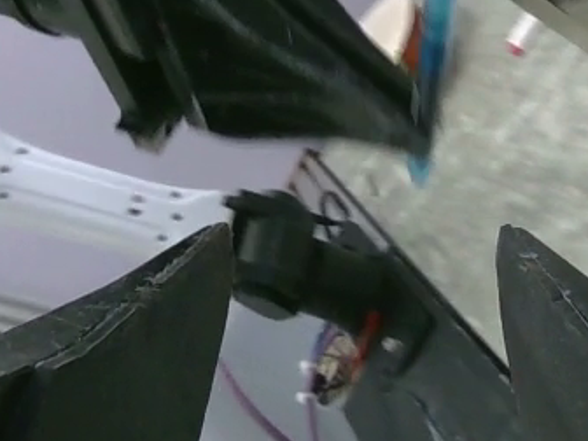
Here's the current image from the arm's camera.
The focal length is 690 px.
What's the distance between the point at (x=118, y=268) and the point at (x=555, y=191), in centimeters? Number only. 55.4
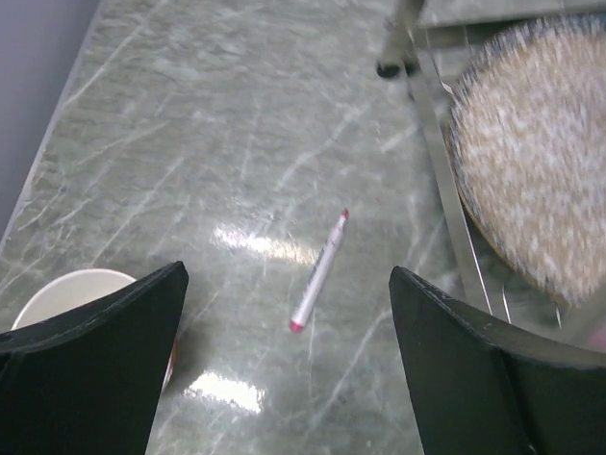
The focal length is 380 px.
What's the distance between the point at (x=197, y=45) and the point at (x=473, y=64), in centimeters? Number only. 26.1
